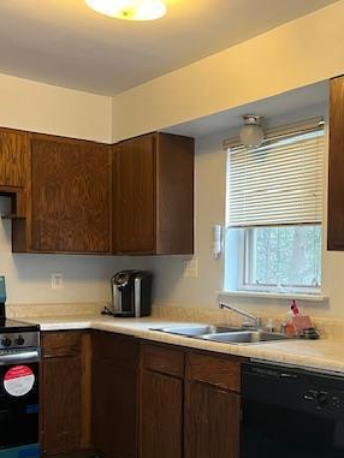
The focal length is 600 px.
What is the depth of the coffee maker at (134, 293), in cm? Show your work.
Edge pixels: (132, 269), (132, 317)
Actual span: about 32.1 cm
Span in the image = 317 - 269 = 48 px
Distance from the camera = focal length * actual span / span in the image = 600 * 32.1 / 48 = 401.2 cm
